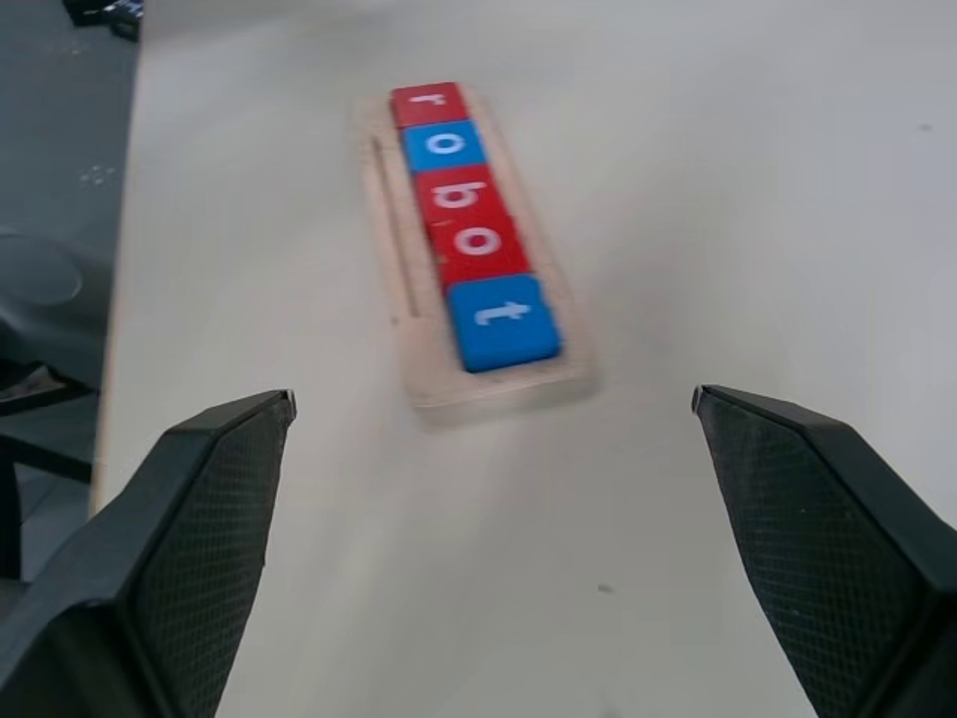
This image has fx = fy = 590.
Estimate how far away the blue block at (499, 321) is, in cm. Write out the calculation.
Real size ≈ 3.2 cm
Opposite edges: (455, 330), (549, 311)
Apparent size = √((549 - 455)² + (330 - 311)²) = 96 px
Distance = focal length · real size / apparent size = 590 · 3.2 / 96 = 19.7 cm
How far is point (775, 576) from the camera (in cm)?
7.9
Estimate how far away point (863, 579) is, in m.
0.063
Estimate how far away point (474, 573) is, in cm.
16.0
